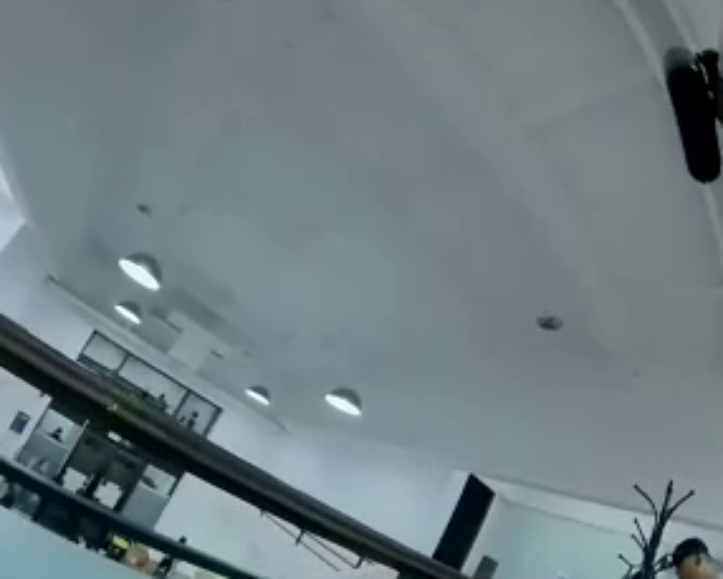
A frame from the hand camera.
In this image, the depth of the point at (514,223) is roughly 2.98 meters.
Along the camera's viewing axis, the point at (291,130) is 3.04 meters out.
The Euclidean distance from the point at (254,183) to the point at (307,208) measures 0.54 meters.
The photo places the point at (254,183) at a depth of 3.51 meters.
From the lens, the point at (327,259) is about 3.89 meters away.
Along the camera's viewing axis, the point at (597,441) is 3.76 meters out.
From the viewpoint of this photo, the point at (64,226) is 4.08 meters away.
